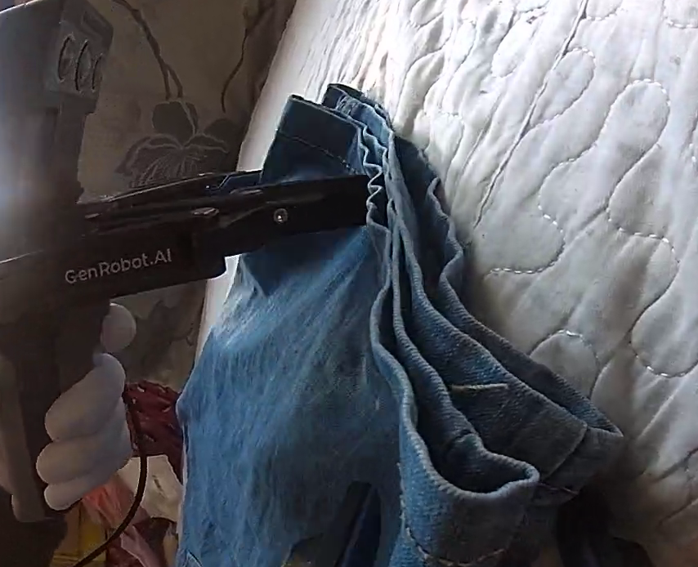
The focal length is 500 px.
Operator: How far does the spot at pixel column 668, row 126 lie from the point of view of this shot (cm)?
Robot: 8cm.
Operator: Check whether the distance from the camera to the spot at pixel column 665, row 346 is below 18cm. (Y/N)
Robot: Y.
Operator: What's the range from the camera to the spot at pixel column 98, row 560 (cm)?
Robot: 104cm.
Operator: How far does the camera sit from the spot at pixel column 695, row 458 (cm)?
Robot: 7cm.
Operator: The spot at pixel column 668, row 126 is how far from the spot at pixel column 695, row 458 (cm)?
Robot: 7cm.
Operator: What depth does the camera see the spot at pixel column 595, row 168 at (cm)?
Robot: 10cm.
